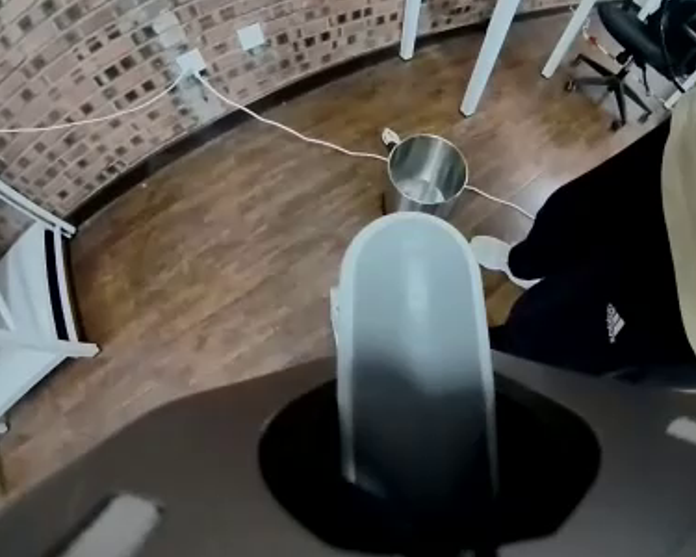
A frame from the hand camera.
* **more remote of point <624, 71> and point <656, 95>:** Point <656, 95>.
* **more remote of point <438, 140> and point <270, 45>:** Point <270, 45>.
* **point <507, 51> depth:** 114.5 cm.
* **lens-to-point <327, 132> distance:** 110.4 cm.
